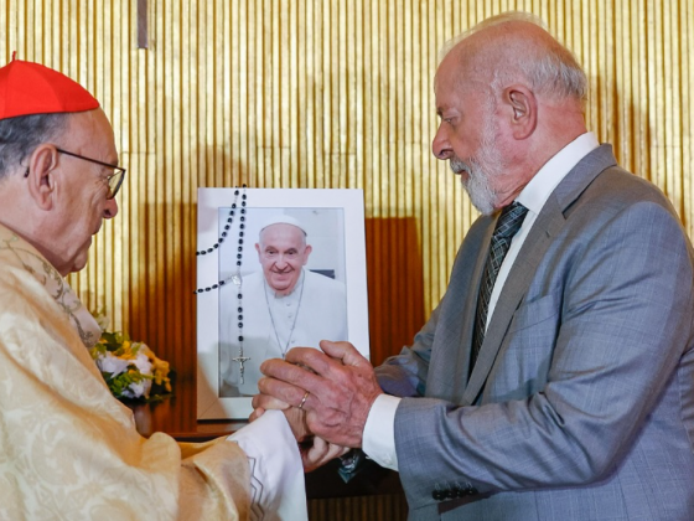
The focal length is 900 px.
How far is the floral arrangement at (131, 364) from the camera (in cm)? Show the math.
Endpoints: (93, 346), (168, 395)
Actual span ≈ 26.8 cm
Apparent span = √((168 - 93)² + (395 - 346)²) = 90 px
Distance = focal length × actual span / apparent span = 900 × 26.8 / 90 = 268.0 cm
